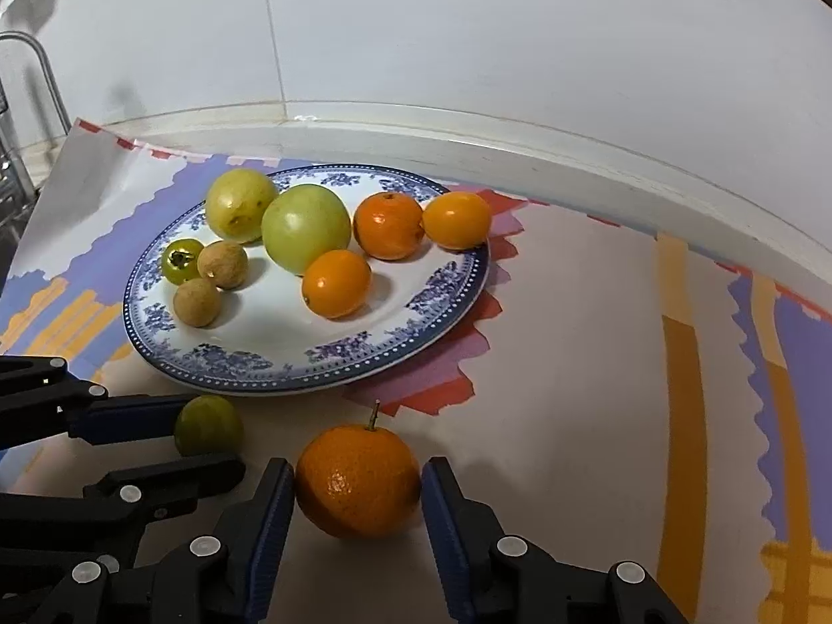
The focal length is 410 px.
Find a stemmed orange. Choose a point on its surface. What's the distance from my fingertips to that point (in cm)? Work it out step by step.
Where the fingertips would meet: pixel (361, 471), depth ≈ 12.9 cm
Stemmed orange: pixel (358, 481), depth ≈ 10.9 cm
Ahead = object depth - fingertip depth = 10.9 - 12.9 = -2.0 cm
Right of the fingertips ≈ -0.1 cm
Down from the fingertips ≈ -0.3 cm
Total distance = √(ahead² + right² + down²) = √((-2.0)² + (-0.1)² + (-0.3)²) = 2.0 cm
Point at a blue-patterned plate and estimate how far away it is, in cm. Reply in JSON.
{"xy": [452, 292], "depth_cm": 19.4}
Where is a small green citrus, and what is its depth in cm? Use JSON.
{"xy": [210, 425], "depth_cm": 14.6}
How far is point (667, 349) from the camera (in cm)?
17.6
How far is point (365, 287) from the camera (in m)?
0.193
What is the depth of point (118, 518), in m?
0.097
